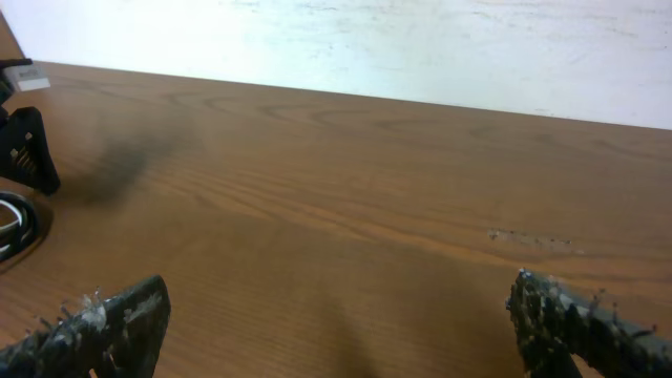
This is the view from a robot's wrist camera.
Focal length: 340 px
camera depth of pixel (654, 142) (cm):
45
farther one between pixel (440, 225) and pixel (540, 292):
pixel (440, 225)
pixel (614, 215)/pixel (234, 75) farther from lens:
pixel (234, 75)
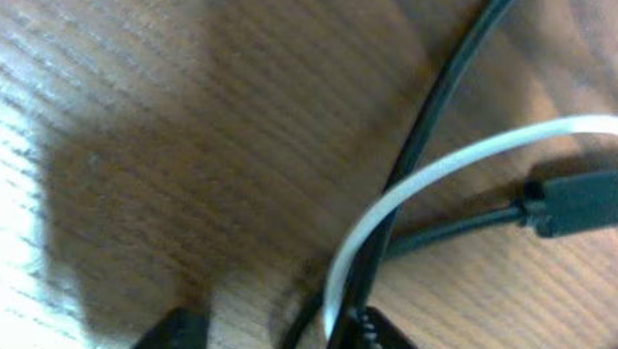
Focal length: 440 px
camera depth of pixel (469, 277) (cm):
12
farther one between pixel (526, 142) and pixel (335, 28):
pixel (526, 142)
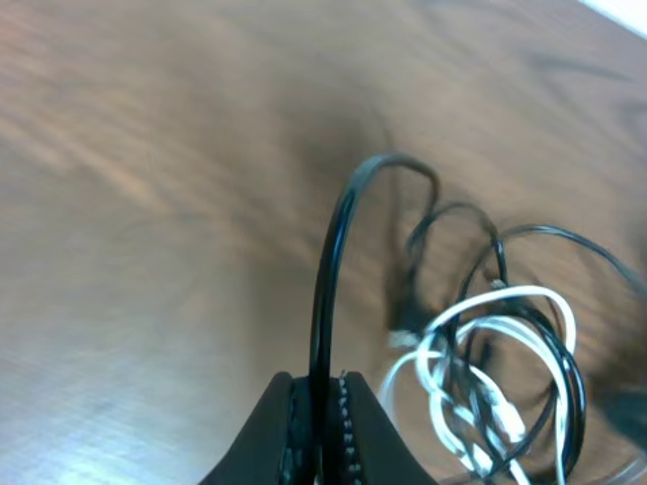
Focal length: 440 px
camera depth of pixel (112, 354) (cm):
23
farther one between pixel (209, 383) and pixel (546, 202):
pixel (546, 202)
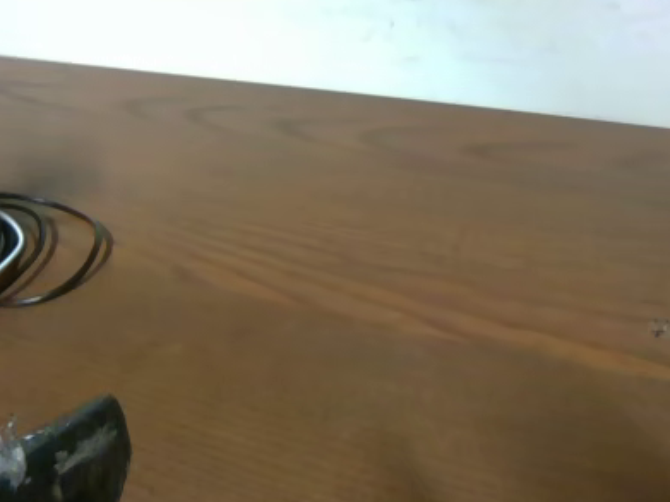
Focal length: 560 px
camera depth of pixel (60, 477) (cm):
8
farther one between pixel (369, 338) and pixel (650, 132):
pixel (650, 132)
